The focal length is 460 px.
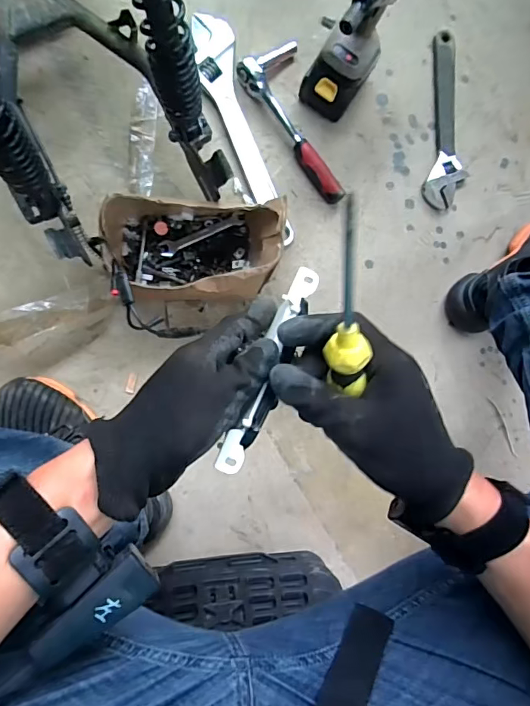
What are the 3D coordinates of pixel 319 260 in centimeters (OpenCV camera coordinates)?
(8.3, -14.1, 69.5)

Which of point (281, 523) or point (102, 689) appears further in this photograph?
point (281, 523)

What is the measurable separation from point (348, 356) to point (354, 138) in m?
0.563

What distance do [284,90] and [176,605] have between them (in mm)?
727

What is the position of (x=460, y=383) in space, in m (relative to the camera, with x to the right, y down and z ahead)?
(0.307, 0.047, 0.718)

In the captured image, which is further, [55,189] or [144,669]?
[55,189]

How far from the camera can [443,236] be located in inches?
28.68

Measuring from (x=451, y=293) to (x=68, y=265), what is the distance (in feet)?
1.855

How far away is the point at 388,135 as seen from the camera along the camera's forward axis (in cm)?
72.6

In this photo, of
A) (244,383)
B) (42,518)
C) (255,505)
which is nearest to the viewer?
(42,518)

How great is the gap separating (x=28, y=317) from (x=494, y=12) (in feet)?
2.864

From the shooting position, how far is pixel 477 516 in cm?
27.4

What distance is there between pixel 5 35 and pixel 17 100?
0.216 ft

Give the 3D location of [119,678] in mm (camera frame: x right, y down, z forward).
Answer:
(-95, 214, 301)

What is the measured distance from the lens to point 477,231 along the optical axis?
2.409ft

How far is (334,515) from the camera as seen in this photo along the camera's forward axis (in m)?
0.673

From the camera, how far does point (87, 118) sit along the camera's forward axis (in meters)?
0.653

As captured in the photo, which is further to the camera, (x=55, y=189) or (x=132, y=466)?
(x=55, y=189)

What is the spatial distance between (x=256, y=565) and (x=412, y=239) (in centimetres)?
53.0

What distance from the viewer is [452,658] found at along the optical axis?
0.342m

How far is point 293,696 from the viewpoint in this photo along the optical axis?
0.327 m

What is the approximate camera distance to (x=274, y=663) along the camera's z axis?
0.347 metres

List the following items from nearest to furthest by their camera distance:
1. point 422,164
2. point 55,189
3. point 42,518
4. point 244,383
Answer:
point 42,518 < point 244,383 < point 55,189 < point 422,164
